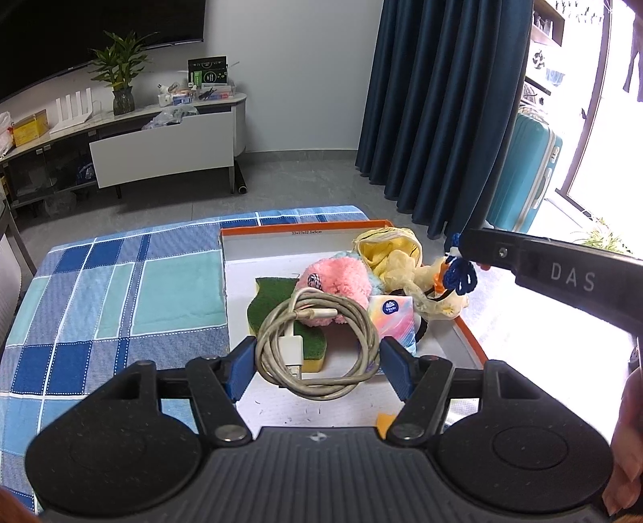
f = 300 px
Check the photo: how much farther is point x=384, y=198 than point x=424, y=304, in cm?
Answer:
101.9
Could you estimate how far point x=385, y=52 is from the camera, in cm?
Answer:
100.9
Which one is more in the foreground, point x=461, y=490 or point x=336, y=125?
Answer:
point x=461, y=490
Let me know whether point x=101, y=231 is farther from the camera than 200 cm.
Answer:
Nope
